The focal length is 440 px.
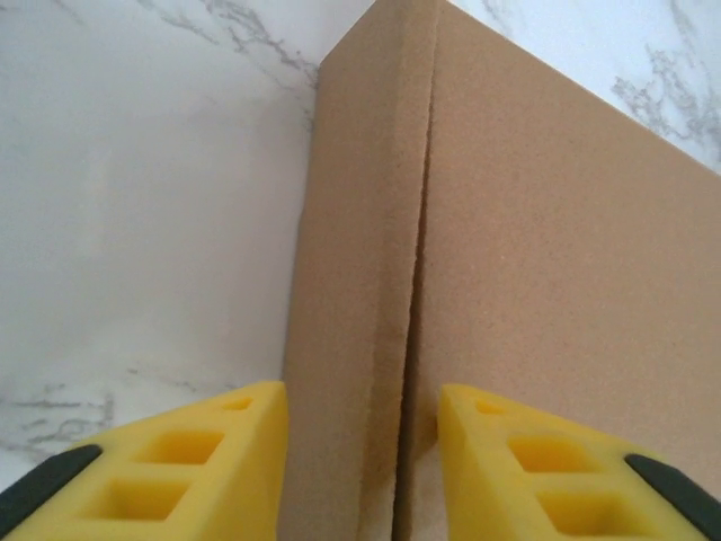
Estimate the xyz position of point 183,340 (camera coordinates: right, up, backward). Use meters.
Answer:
(-0.047, -0.019, -0.117)

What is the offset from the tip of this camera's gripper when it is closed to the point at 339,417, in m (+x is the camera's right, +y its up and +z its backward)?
(-0.005, -0.005, -0.006)

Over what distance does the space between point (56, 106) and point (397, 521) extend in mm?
124

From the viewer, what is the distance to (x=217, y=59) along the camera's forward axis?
12.6 centimetres

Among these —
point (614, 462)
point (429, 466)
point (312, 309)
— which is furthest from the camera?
point (312, 309)

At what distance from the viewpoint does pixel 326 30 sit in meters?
0.15

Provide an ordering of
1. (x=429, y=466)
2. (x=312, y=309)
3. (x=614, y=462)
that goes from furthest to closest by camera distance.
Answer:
(x=312, y=309) → (x=429, y=466) → (x=614, y=462)

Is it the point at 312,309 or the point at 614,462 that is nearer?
the point at 614,462

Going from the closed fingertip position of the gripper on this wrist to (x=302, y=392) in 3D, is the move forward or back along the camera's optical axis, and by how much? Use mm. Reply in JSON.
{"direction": "forward", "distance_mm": 23}

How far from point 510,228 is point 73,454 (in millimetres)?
105

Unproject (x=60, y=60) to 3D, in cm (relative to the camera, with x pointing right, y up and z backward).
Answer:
(-7.2, 5.0, -10.6)

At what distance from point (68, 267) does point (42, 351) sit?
0.78 inches

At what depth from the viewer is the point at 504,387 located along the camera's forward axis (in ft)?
0.37

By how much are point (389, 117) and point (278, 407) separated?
0.228 ft

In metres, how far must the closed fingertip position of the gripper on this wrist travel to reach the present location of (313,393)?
0.02

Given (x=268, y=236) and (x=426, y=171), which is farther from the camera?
(x=268, y=236)

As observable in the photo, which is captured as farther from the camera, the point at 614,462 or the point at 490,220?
the point at 490,220

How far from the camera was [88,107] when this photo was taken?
108mm

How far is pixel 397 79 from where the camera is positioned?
0.10 m

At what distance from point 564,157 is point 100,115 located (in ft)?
0.42

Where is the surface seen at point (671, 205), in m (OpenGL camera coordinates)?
(0.118, 0.024, -0.164)

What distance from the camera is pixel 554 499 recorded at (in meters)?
0.06

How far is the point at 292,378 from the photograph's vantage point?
0.12m

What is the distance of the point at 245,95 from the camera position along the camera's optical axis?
0.427 ft

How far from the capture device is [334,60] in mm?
135

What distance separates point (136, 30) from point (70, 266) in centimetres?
6.4

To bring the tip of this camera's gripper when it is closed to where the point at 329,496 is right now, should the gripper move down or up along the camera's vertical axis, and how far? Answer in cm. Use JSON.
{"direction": "down", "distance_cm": 2.2}
